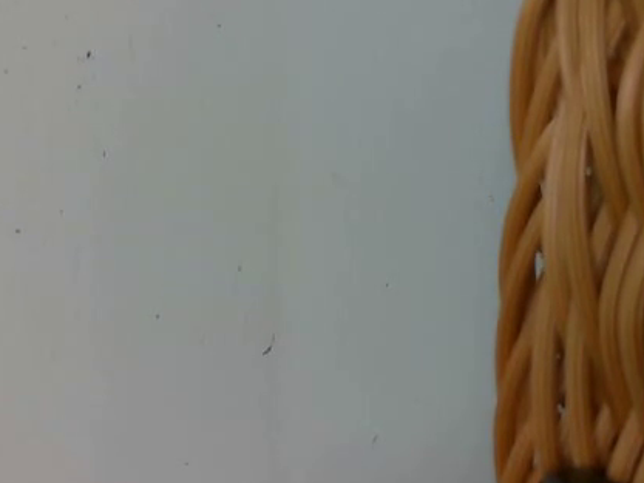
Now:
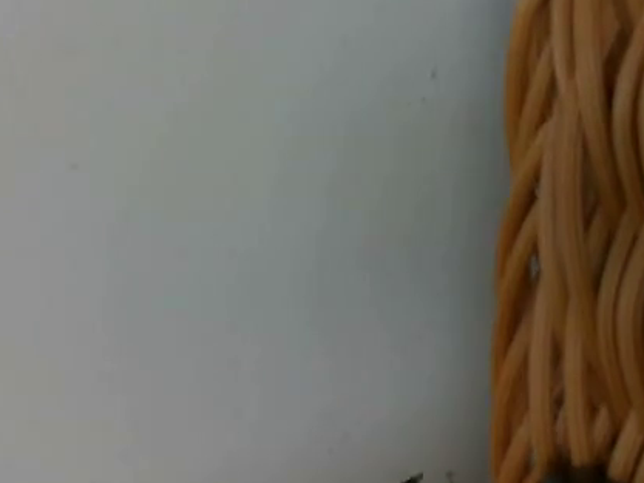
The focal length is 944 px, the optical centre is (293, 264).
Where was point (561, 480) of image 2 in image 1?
on the gripper
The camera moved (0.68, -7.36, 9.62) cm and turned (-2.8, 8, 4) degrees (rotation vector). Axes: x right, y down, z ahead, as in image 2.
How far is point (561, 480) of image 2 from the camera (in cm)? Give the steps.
In image 1: it moves with the camera, so can't triangulate
Depth by eye ≈ 11.3 cm
